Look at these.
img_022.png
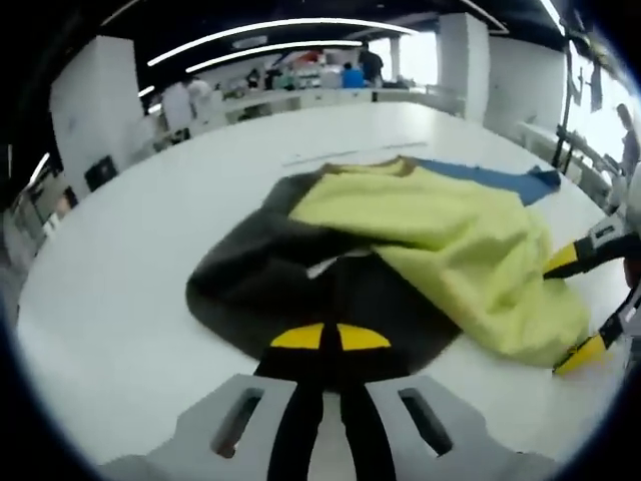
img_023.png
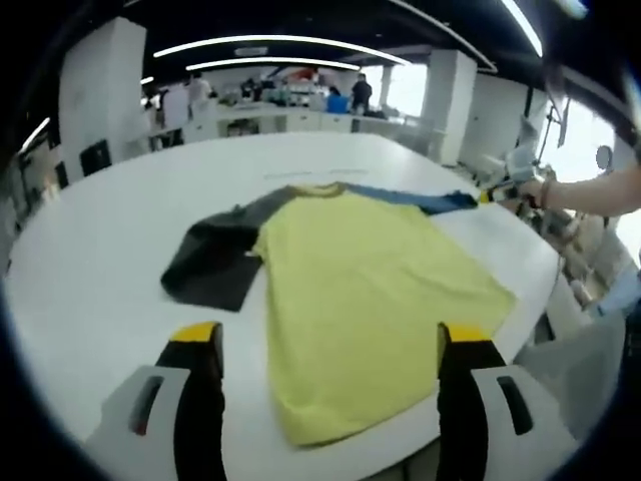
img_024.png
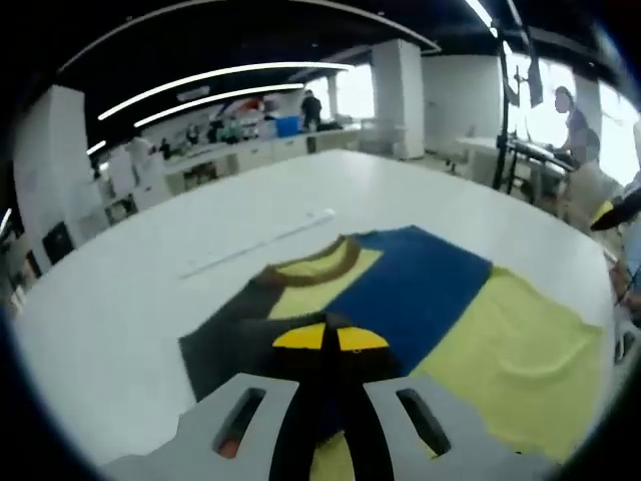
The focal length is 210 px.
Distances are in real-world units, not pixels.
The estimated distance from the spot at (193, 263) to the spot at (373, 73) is 513.8 centimeters.
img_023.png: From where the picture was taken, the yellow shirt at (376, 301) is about 24.0 centimeters away.
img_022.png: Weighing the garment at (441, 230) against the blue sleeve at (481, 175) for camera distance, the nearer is the garment.
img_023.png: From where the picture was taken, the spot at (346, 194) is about 44.4 centimeters away.
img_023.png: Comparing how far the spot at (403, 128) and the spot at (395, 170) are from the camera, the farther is the spot at (403, 128).
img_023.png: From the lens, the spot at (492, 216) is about 47.5 centimeters away.
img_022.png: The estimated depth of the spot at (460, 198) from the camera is 20.5 centimeters.
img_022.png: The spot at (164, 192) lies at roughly 30.0 centimeters from the camera.
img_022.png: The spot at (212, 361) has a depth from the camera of 10.7 centimeters.
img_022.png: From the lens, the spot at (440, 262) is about 11.8 centimeters away.
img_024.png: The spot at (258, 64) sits 340.0 centimeters from the camera.
